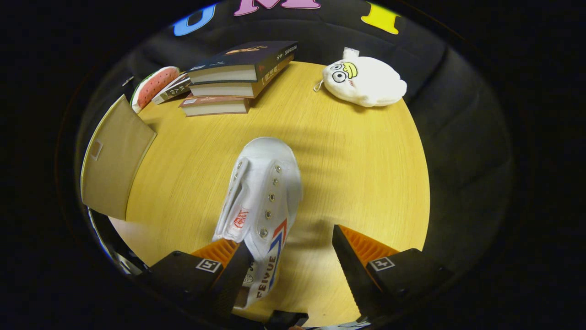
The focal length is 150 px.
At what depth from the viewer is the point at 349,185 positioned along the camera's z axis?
8.28 inches

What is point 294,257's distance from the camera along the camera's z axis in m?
0.165

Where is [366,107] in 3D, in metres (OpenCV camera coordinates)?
(0.160, -0.168, 0.293)

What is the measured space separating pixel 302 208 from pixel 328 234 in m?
0.054

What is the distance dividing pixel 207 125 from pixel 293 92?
0.211 metres

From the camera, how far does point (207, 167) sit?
0.218 metres

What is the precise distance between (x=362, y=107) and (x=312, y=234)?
12.25 inches

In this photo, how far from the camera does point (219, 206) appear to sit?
0.191 m

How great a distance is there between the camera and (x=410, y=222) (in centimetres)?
18.2

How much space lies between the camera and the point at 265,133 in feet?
0.819

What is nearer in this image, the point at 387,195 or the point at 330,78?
the point at 387,195

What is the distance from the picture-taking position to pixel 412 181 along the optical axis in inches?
8.41

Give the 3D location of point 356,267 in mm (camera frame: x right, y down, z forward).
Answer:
(39, 73, 73)

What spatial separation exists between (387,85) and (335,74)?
0.115 metres

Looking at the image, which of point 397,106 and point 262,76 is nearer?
point 262,76

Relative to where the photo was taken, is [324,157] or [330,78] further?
[330,78]

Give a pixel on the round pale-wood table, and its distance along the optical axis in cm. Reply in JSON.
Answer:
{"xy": [357, 160], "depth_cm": 22.9}

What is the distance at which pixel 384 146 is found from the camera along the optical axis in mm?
244

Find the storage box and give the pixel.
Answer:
[115, 160]
